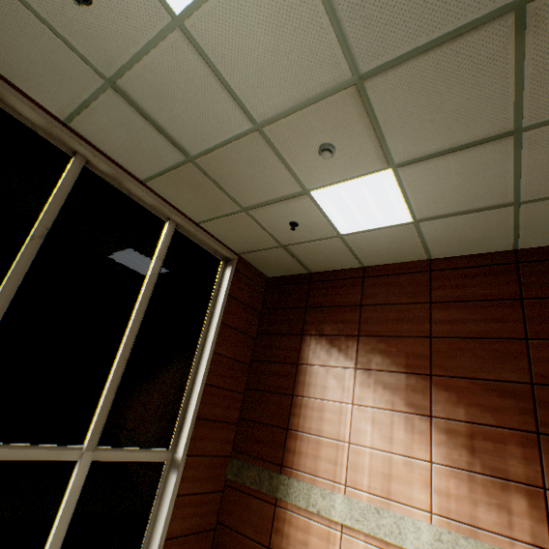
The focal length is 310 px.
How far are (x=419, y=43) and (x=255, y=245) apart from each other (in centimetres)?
348

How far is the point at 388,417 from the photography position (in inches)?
157

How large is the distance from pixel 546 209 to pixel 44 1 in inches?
193

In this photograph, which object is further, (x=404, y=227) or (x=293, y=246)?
(x=293, y=246)

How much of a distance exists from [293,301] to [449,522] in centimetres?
365

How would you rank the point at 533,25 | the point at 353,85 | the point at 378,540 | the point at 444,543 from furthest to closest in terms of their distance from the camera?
the point at 378,540
the point at 444,543
the point at 353,85
the point at 533,25

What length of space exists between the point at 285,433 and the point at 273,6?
493cm

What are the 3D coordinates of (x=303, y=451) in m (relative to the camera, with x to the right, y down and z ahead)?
(0.43, 2.58, 4.38)

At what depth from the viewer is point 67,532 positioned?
3215mm

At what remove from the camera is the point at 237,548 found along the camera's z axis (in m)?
4.28

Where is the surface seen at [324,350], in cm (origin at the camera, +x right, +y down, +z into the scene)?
(80, 123, 492)

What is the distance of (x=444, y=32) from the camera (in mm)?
2122

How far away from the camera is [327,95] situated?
267 cm

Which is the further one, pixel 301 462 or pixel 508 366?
pixel 301 462

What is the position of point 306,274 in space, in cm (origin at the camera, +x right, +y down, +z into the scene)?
(61, 2, 582)

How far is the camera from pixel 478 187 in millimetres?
3239

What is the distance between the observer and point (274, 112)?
2.89m

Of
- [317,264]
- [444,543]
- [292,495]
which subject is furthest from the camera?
[317,264]

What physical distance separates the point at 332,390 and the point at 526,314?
2614mm

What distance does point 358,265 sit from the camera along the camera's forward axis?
5176mm

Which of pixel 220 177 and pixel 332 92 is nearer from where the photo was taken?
pixel 332 92

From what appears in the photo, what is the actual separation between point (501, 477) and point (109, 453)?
438 cm

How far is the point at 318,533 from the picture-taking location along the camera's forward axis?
3.82 m
